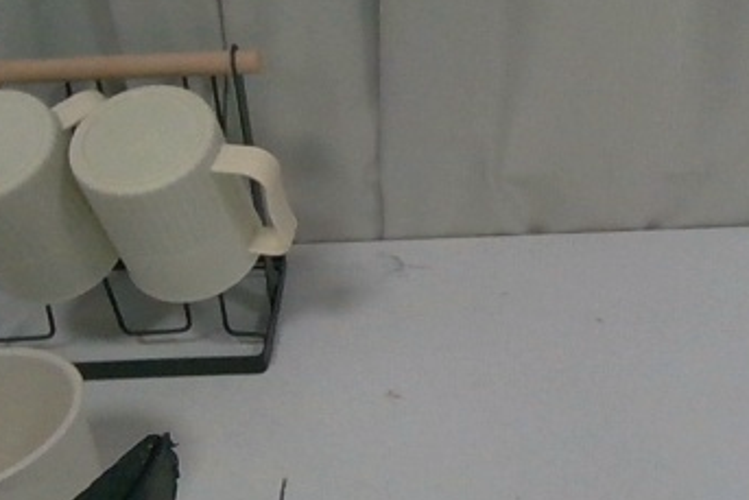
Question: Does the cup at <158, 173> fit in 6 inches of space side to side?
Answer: yes

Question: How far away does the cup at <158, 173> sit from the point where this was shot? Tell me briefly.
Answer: Around 16.5 inches.

